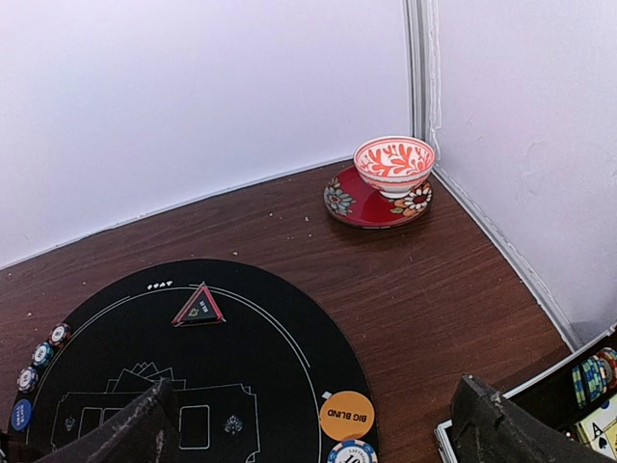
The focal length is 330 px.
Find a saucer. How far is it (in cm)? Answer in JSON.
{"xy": [376, 207], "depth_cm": 45.7}
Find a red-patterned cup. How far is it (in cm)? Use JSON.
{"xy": [393, 164], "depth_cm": 48.7}
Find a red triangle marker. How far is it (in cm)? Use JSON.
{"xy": [200, 306], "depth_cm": 37.4}
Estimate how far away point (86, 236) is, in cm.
55.4
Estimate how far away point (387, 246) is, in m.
0.41
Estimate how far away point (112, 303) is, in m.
0.41
